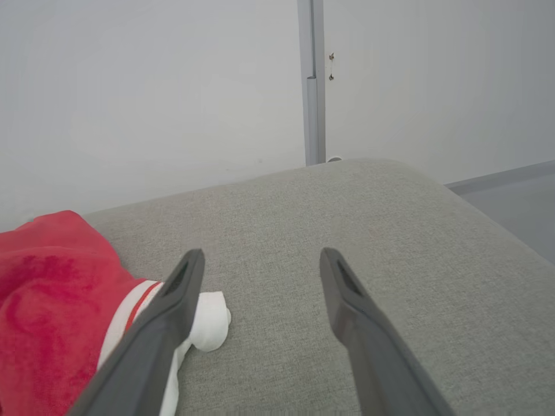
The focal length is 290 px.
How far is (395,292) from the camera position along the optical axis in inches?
9.85

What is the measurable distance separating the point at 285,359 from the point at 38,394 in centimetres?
15.6

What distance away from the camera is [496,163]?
881 millimetres

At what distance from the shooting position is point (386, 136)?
73.0cm

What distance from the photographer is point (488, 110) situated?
30.28 inches

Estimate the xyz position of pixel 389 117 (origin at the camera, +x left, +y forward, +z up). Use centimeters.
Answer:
(-26.5, 70.4, 21.6)

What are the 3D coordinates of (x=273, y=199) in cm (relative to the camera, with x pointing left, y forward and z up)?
(0.6, 38.9, 1.2)

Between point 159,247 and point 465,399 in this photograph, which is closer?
point 465,399

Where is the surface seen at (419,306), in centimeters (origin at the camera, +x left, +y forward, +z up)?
(-11.2, 23.8, -7.9)

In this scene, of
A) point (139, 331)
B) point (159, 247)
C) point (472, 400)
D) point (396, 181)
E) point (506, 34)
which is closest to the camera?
point (139, 331)

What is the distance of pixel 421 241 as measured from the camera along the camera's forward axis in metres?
0.300

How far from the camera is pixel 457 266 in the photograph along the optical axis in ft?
0.886

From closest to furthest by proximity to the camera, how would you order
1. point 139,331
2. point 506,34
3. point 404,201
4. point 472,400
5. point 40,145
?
1. point 139,331
2. point 472,400
3. point 404,201
4. point 40,145
5. point 506,34

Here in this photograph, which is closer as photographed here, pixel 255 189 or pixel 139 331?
pixel 139 331

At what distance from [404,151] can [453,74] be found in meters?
0.199

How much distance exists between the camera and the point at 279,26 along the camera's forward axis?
1.638ft

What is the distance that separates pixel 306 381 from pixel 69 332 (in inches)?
6.38

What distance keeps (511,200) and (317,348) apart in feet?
3.194

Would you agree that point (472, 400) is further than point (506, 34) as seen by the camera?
No

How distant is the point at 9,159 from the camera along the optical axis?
472 mm

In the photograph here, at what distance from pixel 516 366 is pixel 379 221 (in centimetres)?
16.9

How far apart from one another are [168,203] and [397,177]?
1.083ft

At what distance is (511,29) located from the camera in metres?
0.667
